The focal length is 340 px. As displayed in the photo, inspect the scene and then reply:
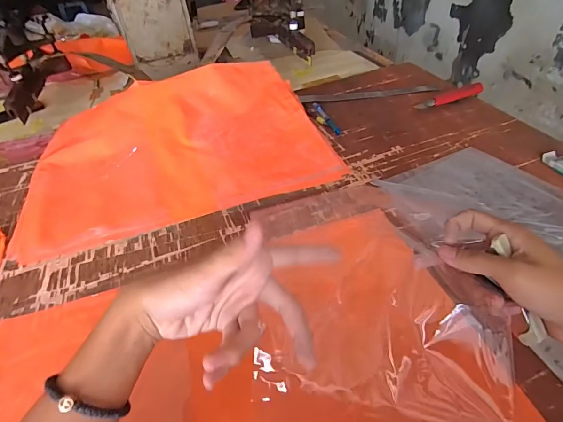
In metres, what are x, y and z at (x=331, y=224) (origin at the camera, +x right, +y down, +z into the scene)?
(0.072, 0.019, 0.485)

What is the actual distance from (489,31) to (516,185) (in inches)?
35.02

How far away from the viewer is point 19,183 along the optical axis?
2.032 feet

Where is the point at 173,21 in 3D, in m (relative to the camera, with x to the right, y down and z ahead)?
(-0.274, -0.481, 0.862)

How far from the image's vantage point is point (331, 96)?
0.764 meters

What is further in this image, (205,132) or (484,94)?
(484,94)

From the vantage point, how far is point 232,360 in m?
0.230

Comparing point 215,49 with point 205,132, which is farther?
point 215,49

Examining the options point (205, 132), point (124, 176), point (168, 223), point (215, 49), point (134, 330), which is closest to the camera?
point (134, 330)

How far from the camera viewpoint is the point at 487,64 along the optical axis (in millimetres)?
1158

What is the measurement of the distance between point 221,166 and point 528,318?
18.40 inches

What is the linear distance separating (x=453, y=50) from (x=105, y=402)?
1.504 meters

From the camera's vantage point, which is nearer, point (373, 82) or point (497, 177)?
point (497, 177)

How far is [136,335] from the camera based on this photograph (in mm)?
248

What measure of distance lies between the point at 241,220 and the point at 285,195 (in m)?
0.084

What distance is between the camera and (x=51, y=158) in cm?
64.3

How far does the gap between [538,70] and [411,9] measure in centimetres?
66.7

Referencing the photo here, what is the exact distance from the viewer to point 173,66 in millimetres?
925

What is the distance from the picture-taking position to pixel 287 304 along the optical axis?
26.4 cm

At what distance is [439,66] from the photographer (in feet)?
4.515

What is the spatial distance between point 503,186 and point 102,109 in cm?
75.9

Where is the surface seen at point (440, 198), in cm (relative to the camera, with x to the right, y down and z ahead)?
(23.9, -1.9, 51.2)

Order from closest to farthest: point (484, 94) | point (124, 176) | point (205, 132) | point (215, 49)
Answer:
point (124, 176) → point (205, 132) → point (215, 49) → point (484, 94)
